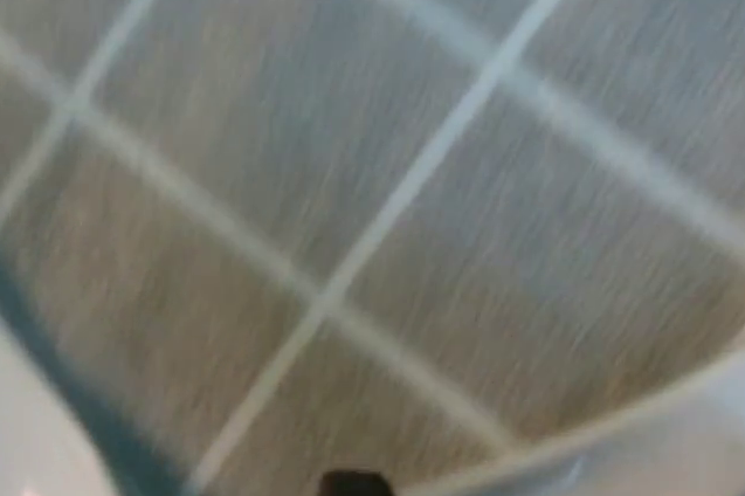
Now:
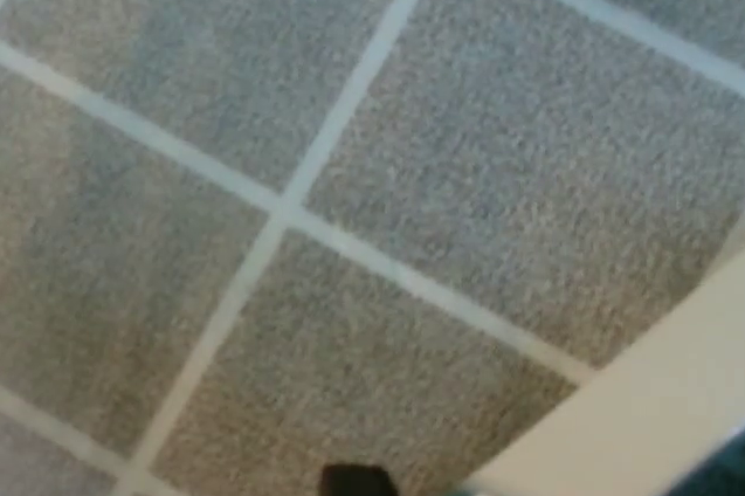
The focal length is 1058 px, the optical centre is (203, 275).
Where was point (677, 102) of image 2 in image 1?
out of view
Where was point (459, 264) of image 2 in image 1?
[656, 129]
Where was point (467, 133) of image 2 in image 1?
[679, 8]
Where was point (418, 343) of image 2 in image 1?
[608, 197]
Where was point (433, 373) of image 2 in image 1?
[619, 226]
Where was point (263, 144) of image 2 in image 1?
[483, 4]
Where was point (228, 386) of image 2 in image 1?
[426, 222]
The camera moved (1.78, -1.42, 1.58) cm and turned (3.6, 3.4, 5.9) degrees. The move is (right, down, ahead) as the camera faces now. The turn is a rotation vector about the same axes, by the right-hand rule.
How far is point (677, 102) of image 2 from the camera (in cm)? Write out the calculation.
In image 1: out of view, so can't triangulate
Depth by eye ≈ 12.1 cm
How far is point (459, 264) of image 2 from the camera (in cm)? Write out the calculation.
In image 1: (656, 129)
Lens distortion: small
Corrected for the turn = (656, 129) rotated by (-3.6, -3.4, -5.9) degrees = (567, 158)
Shift in x = 567 - 459 = 108 px
Pixels from centre = 567 - 203 = 364 px
Depth = (focal length · move right - pixels from centre · move ahead) / shift = (1058 · 1.78 - 364 · 1.58) / 108 = (1883.24 - 575.12) / 108 = 1308.12 / 108 = 12.1 cm
